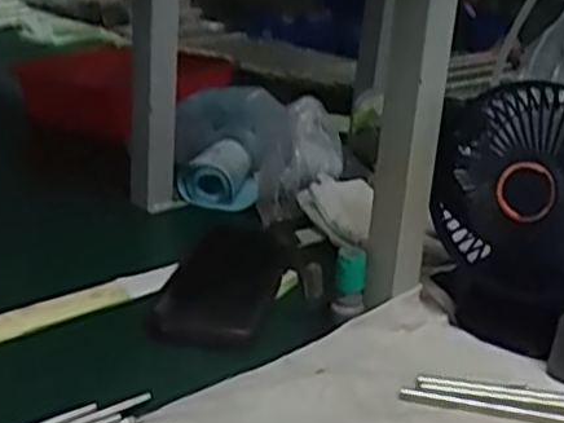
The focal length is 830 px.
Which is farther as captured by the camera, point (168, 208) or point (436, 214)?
point (168, 208)

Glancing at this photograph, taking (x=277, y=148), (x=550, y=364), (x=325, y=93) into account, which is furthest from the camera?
(x=325, y=93)

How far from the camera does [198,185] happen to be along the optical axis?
868mm

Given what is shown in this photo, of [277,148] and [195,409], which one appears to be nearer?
[195,409]

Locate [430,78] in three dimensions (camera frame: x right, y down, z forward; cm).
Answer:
(10.1, -9.1, 56.1)

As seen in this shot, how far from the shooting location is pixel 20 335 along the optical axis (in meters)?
0.590

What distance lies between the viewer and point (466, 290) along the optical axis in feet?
2.164

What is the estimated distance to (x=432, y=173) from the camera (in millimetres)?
608

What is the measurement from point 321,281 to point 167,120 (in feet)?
1.011

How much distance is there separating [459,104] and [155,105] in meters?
0.386

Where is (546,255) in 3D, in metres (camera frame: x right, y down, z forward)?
(0.199, 0.033, 0.616)

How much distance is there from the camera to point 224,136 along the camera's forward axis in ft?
3.043

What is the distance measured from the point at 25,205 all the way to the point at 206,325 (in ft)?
0.728

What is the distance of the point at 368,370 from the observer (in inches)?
21.77

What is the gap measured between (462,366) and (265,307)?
0.151 meters

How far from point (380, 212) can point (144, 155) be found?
0.338m

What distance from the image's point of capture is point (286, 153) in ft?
2.691

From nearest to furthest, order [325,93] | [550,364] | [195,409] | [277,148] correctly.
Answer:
[195,409] → [550,364] → [277,148] → [325,93]

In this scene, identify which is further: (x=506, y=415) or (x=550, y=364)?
(x=550, y=364)

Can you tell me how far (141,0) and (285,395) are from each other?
0.443 m

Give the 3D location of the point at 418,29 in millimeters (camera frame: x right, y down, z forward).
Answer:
(90, -120, 542)

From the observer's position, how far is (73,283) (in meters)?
0.664

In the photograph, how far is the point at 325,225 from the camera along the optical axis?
0.796 m
